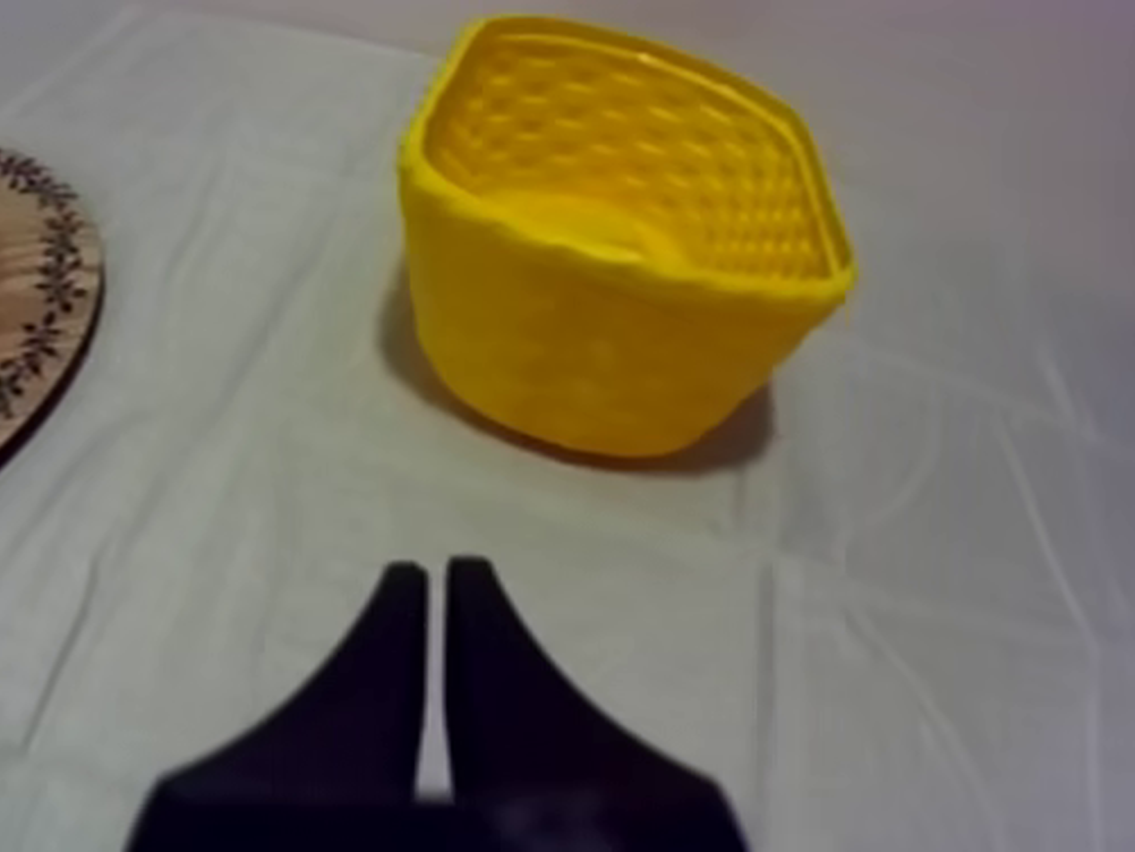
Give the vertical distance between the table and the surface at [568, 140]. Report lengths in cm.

4.1 cm

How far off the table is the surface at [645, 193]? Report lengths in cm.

2.3 cm

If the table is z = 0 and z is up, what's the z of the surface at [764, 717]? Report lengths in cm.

0.0 cm

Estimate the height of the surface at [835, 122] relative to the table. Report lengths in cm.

4.2 cm

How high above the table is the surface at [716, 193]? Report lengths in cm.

4.4 cm

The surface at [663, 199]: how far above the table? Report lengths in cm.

2.5 cm

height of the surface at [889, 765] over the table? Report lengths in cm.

0.0 cm

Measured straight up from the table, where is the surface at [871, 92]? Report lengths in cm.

7.4 cm

